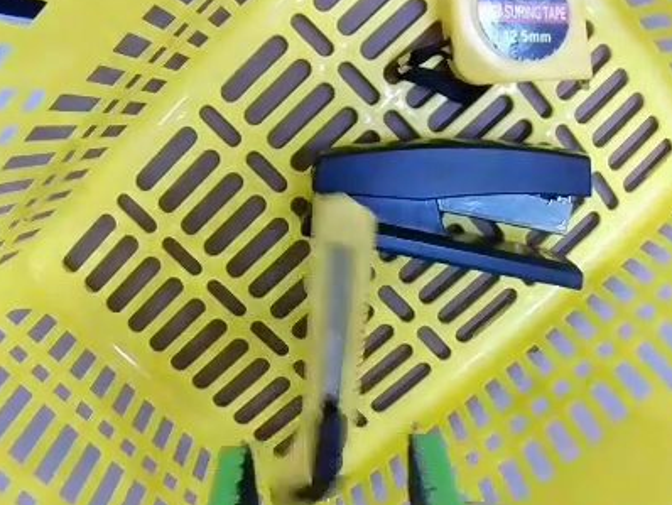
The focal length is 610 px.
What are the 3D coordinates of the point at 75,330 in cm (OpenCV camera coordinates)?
(-11.9, 3.5, 26.1)

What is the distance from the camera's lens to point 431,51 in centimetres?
23.2

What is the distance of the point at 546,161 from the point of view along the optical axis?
0.759ft

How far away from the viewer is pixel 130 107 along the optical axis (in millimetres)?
216

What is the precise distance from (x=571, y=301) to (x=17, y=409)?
242 millimetres

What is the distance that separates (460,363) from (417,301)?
0.04 metres

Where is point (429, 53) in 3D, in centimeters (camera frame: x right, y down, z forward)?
(3.8, -7.9, 23.2)

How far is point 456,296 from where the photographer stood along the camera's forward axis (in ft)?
0.91

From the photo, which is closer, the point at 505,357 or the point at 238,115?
the point at 238,115

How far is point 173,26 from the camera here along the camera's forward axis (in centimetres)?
18.5

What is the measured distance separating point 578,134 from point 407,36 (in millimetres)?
87

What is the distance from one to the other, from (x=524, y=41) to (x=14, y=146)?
186mm

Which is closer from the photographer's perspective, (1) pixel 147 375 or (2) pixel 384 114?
(2) pixel 384 114

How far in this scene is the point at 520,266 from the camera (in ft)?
0.78

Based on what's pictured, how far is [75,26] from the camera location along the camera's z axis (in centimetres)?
13.2

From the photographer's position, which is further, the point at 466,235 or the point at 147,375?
the point at 147,375

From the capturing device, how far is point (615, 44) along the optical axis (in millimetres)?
246
